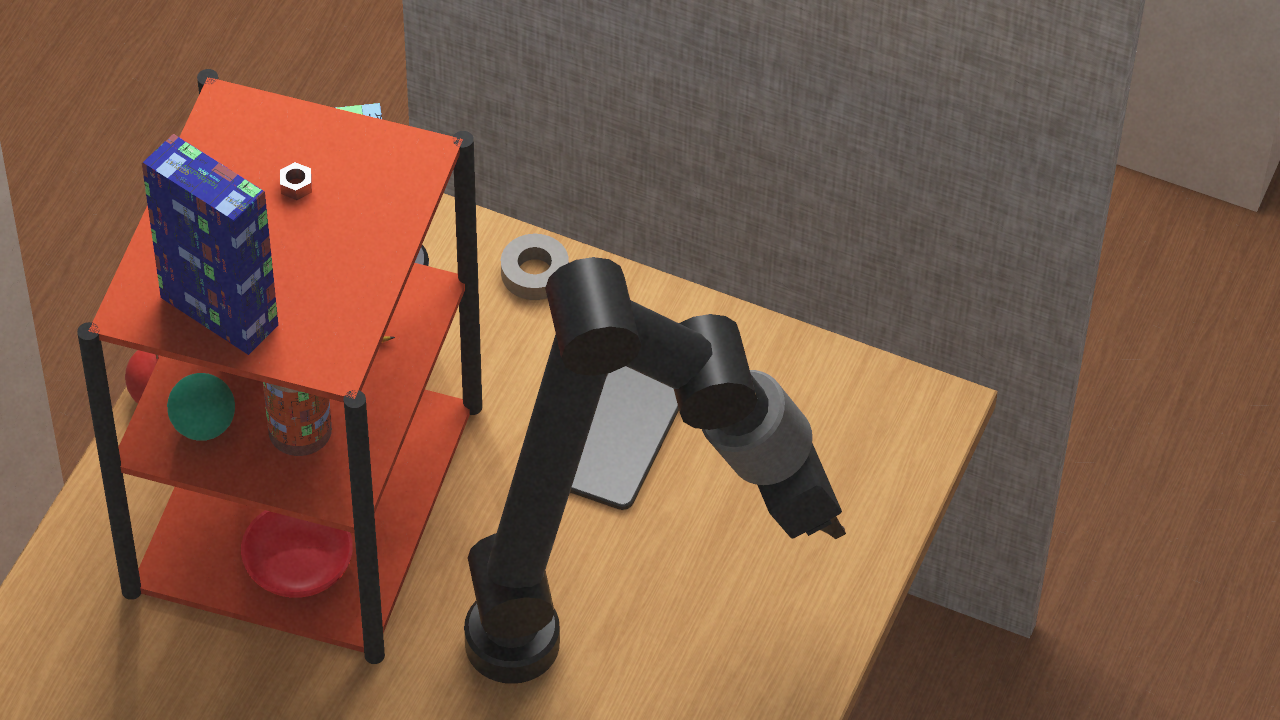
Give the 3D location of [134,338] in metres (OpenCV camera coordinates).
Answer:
(-0.408, -0.017, 3.247)

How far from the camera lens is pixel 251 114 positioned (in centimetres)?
338.4

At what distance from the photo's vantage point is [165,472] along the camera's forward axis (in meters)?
3.402

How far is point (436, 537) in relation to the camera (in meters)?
3.607

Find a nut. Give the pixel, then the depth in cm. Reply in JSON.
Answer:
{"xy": [295, 174], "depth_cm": 334.0}

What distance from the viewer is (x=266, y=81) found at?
4996mm

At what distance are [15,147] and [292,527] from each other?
4.830 feet

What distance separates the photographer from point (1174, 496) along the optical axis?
465.2 cm

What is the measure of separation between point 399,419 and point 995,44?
28.53 inches

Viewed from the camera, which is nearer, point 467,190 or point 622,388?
point 467,190

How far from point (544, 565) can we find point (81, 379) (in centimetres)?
144.3

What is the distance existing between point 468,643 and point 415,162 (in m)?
0.440

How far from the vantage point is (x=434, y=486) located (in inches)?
142.83

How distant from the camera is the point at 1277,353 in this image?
4.773 m

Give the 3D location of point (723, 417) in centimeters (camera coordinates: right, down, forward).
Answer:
(6.7, 4.6, 323.4)

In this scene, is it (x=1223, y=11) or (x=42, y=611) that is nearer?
(x=42, y=611)

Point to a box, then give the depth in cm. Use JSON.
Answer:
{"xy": [211, 243], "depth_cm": 314.5}

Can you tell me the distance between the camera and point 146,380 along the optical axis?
364.0 centimetres

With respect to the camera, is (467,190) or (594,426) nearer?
(467,190)
